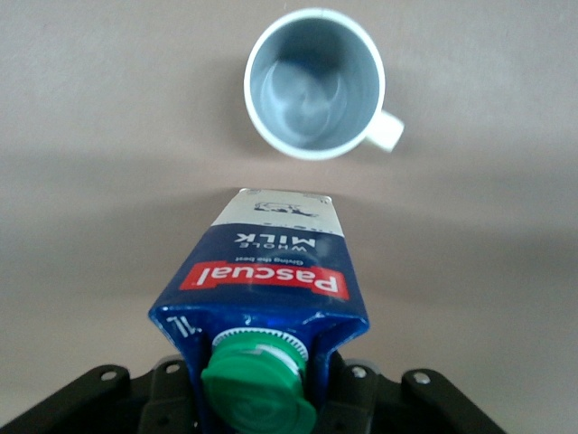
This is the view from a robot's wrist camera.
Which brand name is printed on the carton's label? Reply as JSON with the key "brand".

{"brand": "Pascual"}

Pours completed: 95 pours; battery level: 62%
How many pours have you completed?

I have completed 95 pours.

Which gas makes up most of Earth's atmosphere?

Nitrogen

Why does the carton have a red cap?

It doesn't; the cap is green.

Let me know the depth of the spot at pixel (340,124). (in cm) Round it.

28 cm.

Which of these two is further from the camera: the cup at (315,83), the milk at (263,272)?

The cup.

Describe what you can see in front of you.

A blue and white drink carton is at your black gripper, at the bottom of the view. Beyond it, a white mug with a handle stands on a plain, light-coloured surface.

